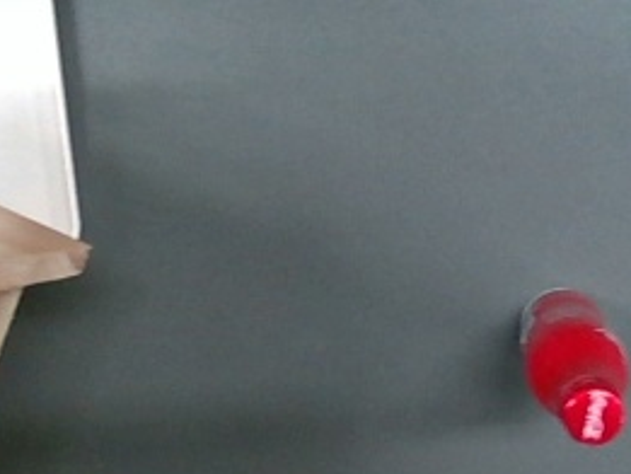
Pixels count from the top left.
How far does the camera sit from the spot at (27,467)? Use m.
0.648 m from the camera.
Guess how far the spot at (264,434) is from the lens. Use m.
It's roughly 0.617 m from the lens.
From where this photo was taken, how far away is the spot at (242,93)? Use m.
It's 0.594 m away.
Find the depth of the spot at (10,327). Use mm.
The depth is 638 mm.
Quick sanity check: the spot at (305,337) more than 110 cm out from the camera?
no
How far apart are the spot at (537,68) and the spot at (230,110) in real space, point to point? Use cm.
19.1 cm
